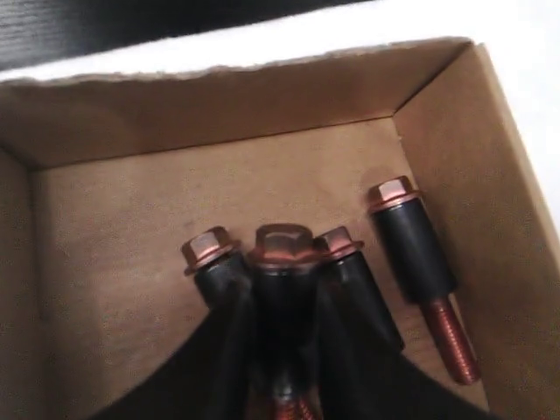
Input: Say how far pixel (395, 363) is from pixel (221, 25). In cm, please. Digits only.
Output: 15.3
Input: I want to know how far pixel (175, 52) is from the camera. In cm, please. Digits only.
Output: 17.4
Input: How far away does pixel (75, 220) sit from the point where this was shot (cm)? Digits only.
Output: 15.0
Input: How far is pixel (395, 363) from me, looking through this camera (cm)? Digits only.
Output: 7.7
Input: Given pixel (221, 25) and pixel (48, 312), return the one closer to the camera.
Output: pixel (48, 312)
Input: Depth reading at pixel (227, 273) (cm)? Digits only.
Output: 14.0
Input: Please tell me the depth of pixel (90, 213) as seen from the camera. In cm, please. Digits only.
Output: 15.1
